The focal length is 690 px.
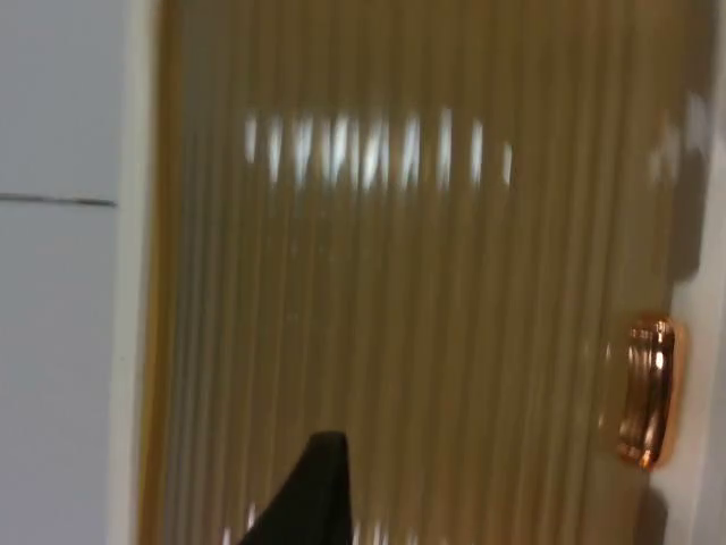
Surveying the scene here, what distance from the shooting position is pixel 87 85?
1.318ft

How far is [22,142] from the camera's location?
0.385m

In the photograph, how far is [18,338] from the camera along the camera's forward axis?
1.310ft

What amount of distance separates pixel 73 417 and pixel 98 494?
0.054 meters

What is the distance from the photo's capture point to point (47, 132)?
1.287ft

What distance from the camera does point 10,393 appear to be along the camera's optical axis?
1.316 ft

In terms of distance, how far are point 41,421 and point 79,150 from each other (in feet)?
0.527

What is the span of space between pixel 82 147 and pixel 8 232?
63mm

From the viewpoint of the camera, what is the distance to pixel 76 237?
410 millimetres

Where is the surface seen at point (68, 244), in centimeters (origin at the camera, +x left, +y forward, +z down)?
(17.4, 40.8, -2.4)

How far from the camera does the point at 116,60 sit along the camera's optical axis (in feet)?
1.343

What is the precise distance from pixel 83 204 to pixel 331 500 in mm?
362

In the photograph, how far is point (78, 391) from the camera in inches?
16.72

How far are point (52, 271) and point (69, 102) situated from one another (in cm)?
9.7

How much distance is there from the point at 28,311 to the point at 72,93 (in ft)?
0.414

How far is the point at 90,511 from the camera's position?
43.8 cm

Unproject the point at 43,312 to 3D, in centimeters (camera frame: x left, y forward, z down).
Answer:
(18.7, 40.6, 1.6)

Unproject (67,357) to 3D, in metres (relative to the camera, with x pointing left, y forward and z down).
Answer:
(0.179, 0.418, 0.043)
